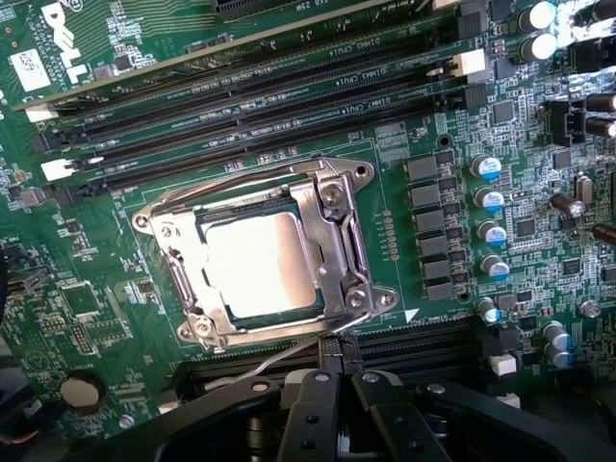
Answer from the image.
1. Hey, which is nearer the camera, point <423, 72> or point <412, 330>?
Point <423, 72>.
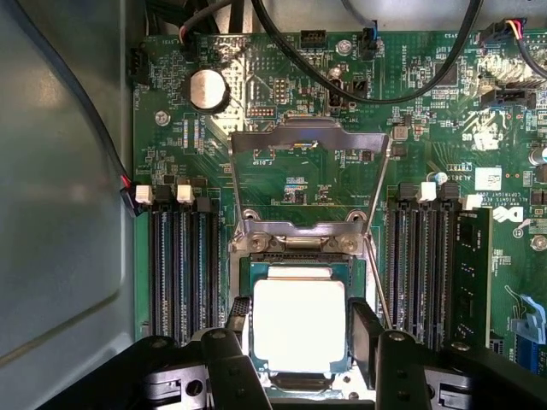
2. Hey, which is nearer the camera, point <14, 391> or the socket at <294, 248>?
Point <14, 391>.
